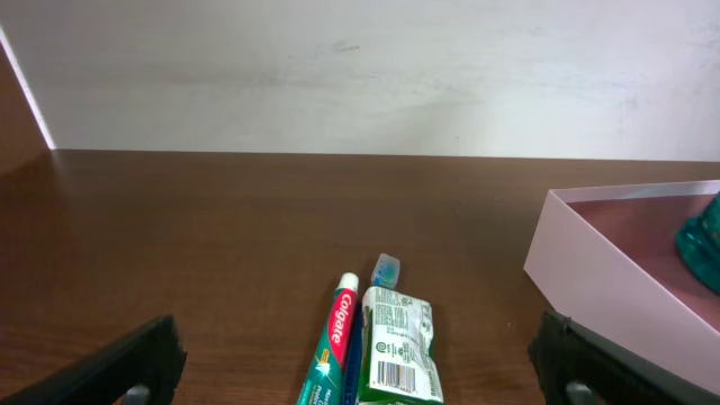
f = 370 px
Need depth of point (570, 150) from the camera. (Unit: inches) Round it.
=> 24in
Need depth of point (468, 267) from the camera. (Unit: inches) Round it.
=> 15in
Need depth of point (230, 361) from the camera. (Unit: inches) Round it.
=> 11in
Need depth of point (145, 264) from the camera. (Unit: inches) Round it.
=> 15in
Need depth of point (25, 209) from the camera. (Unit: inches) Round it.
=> 18in
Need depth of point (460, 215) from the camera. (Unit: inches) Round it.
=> 18in
